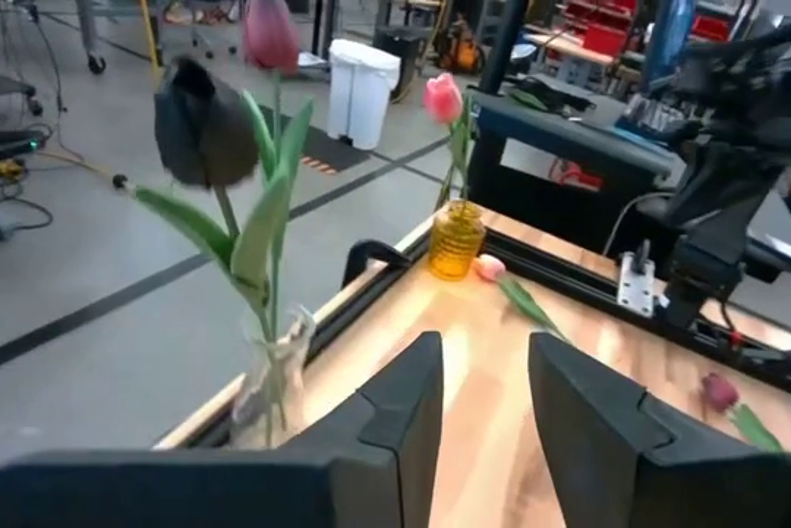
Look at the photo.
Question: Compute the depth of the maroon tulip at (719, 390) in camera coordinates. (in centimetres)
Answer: 56.8

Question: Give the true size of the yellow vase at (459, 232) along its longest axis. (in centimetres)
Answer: 11.0

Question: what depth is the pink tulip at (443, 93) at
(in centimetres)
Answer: 42.5

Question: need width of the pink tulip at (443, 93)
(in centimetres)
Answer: 3.3

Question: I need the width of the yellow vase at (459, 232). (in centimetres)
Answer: 6.9

